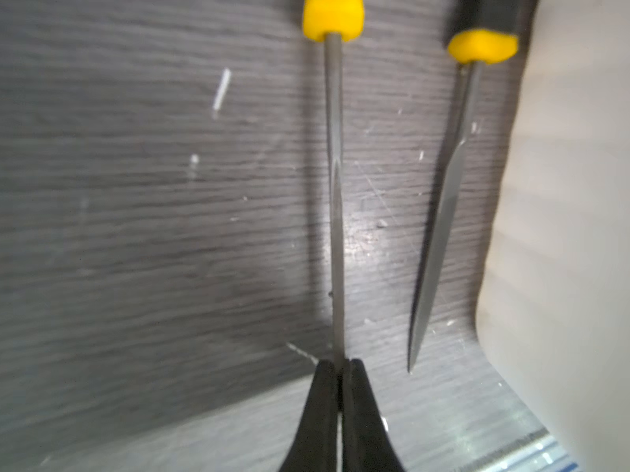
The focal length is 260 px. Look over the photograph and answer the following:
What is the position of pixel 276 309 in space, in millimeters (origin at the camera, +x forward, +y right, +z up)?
(86, -12, -22)

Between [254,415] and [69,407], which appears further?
[254,415]

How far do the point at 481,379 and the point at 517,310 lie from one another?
7.1 cm

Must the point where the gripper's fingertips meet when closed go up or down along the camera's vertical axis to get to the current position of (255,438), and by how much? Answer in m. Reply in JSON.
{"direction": "down", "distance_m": 0.024}

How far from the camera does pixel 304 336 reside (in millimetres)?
93

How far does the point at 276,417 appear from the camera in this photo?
104 mm

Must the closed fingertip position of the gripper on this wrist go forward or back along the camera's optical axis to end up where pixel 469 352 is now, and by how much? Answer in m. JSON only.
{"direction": "forward", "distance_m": 0.028}

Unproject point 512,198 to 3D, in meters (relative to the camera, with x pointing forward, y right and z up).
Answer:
(0.085, 0.068, 0.012)

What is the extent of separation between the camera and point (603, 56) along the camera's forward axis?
0.057 meters

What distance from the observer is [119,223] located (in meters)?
0.066

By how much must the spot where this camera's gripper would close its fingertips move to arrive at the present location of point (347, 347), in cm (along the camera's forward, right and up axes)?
(0.5, 0.5, 0.8)

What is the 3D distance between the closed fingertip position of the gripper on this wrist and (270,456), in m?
0.045

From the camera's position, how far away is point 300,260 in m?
0.082

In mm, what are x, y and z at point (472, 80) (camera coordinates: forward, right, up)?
(72, 46, 42)

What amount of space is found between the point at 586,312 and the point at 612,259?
0.052 ft

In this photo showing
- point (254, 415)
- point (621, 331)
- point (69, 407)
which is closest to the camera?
point (621, 331)

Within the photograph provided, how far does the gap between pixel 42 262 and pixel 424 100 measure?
103 millimetres

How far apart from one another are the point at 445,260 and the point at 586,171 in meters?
0.048

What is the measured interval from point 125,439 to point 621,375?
138 mm

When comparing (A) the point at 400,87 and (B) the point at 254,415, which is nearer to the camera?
(A) the point at 400,87

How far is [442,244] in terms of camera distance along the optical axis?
0.091m

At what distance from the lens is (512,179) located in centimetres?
8.5

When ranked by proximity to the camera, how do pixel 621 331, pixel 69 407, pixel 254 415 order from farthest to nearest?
pixel 254 415 > pixel 69 407 > pixel 621 331

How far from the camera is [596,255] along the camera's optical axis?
0.204 feet

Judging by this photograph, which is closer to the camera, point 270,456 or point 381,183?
point 381,183

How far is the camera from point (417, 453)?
0.143 meters

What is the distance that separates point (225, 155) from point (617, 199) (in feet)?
0.309
